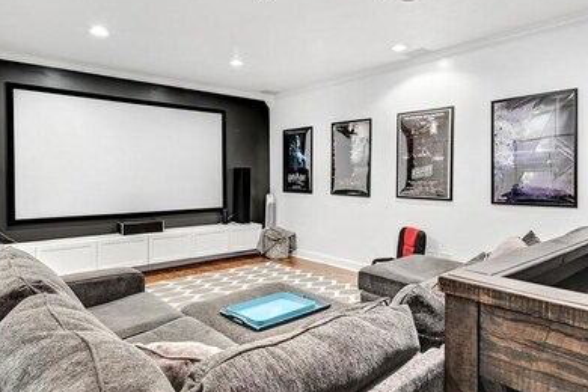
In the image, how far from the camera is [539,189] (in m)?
3.58

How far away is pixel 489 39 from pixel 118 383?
13.7 feet

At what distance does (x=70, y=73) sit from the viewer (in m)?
4.84

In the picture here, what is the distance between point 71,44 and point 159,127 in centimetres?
165

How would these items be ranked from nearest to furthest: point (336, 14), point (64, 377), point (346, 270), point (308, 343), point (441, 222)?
1. point (64, 377)
2. point (308, 343)
3. point (336, 14)
4. point (441, 222)
5. point (346, 270)

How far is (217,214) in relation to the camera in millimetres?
6266

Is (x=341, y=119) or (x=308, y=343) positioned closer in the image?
(x=308, y=343)

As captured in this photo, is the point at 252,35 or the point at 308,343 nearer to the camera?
the point at 308,343

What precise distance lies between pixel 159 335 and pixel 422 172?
11.1 feet

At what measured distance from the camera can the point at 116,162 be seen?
5.21 meters

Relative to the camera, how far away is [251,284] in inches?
182

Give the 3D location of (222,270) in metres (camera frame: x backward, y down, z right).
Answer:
(-5.33, 0.96, -0.93)

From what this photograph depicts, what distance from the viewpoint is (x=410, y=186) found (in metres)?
4.67

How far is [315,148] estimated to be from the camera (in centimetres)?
589

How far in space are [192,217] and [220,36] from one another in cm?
297

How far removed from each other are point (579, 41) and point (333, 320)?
355 centimetres

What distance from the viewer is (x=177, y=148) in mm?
5753

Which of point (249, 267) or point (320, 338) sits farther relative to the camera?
point (249, 267)

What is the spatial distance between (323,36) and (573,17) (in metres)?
2.10

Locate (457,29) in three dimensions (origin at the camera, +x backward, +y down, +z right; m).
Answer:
(-3.59, -1.52, 1.48)

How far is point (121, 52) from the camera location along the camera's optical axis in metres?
4.31

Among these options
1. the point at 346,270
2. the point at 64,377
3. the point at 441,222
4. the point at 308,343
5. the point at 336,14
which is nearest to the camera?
the point at 64,377

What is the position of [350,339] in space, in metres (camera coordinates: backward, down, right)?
(-1.06, 0.37, 0.15)
